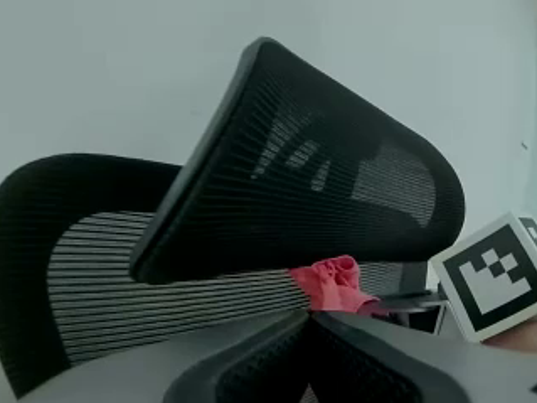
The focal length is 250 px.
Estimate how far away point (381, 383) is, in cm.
6.5
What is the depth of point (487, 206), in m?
0.882
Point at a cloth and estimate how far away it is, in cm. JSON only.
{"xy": [335, 284], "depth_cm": 23.9}
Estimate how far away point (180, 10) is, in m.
0.403
